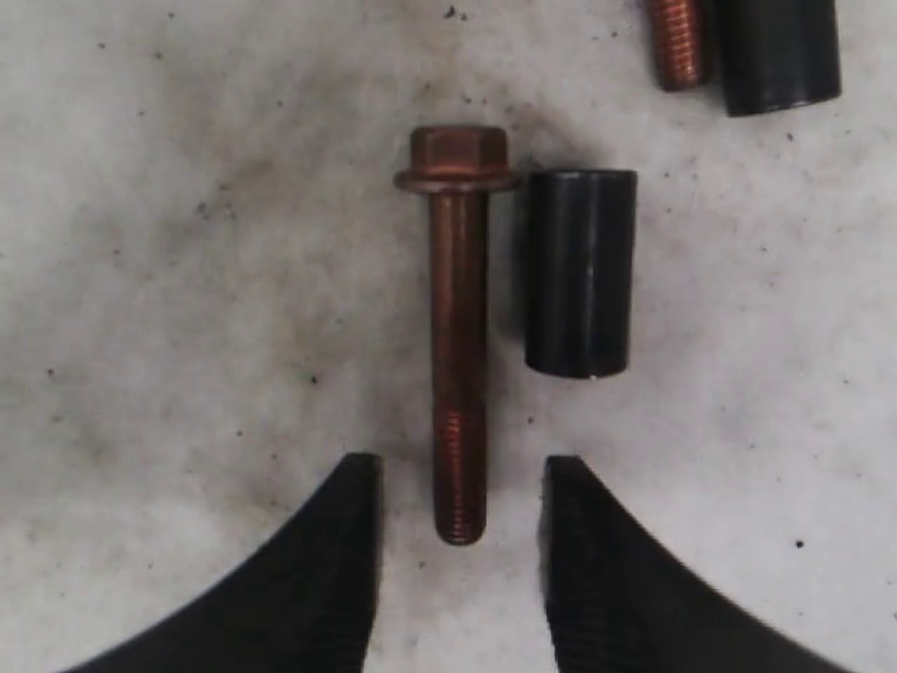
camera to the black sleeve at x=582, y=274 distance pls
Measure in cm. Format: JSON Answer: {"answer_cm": 11.2}
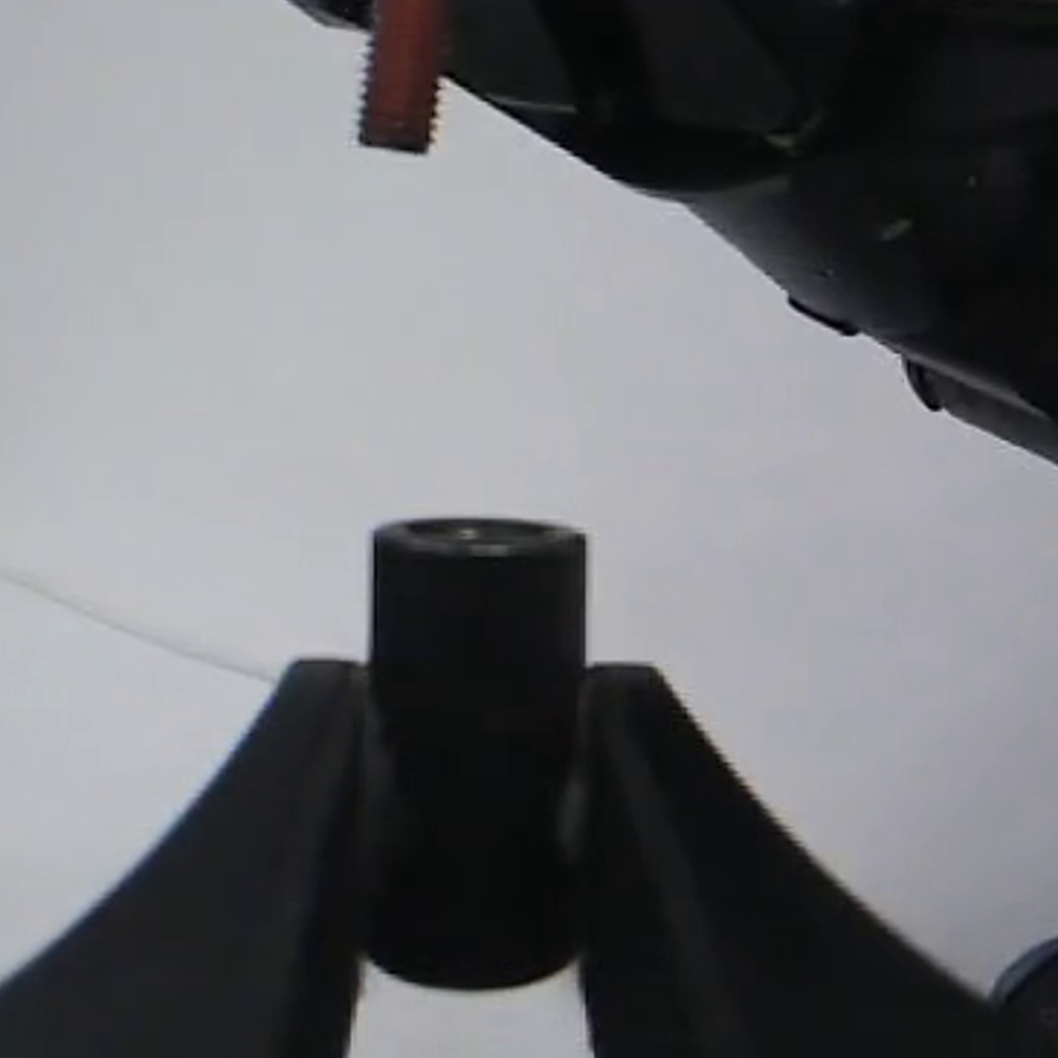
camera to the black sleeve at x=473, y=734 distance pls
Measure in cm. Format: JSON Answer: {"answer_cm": 10.6}
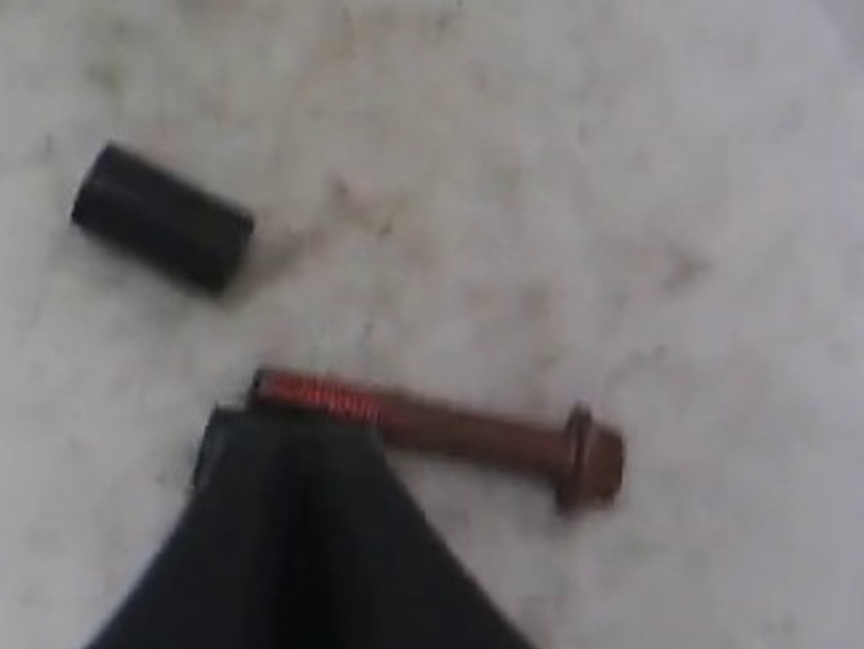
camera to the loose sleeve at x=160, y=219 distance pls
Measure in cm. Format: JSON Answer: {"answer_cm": 25.3}
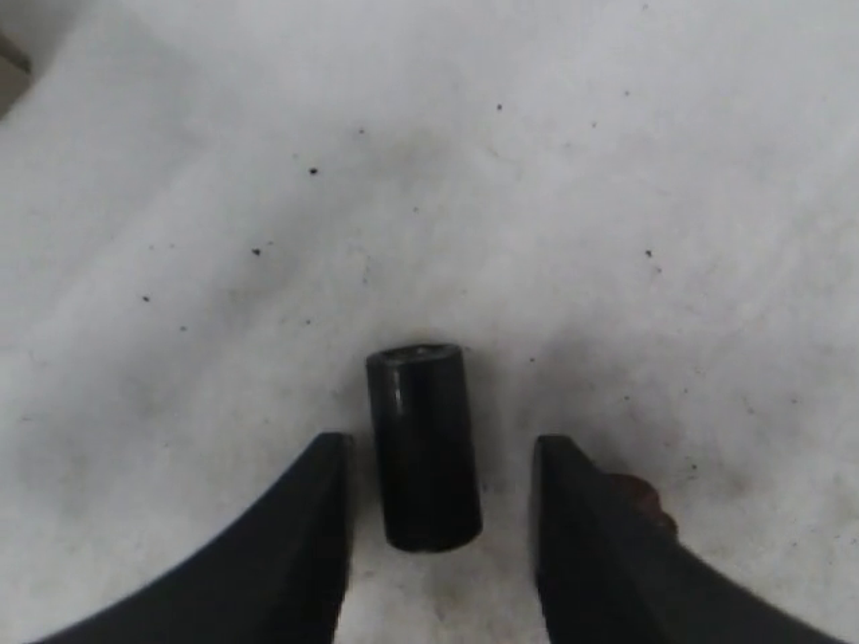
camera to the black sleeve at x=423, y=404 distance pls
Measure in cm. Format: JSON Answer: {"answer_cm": 12.0}
